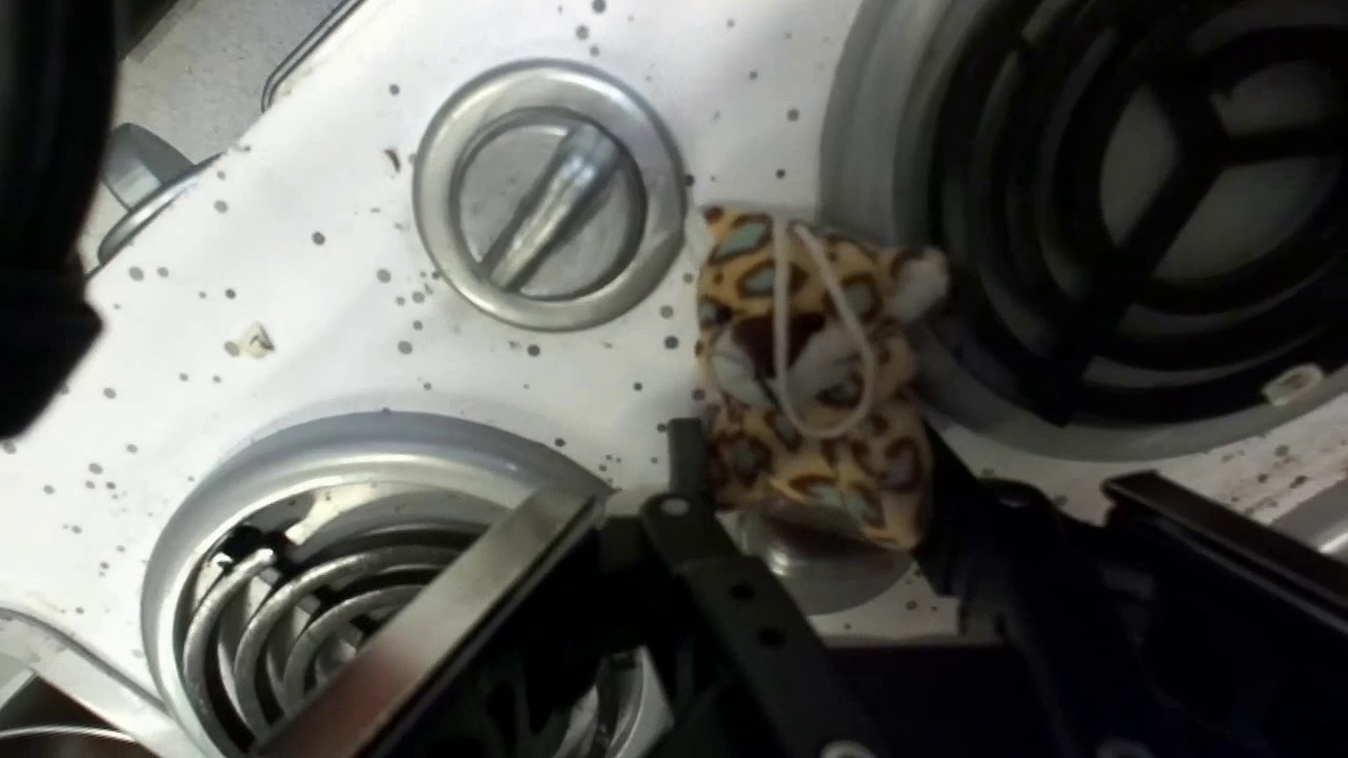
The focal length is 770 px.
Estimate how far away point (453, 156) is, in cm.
15.1
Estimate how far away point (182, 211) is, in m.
0.159
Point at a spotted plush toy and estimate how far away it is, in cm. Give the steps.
Pixel: (816, 438)
Opposite edges: (799, 522), (827, 231)
Apparent size = sqrt((827 - 799)^2 + (522 - 231)^2) = 292 px
Actual size ≈ 5.9 cm
Distance = focal length * actual size / apparent size = 770 * 5.9 / 292 = 15.6 cm
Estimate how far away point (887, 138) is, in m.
0.147
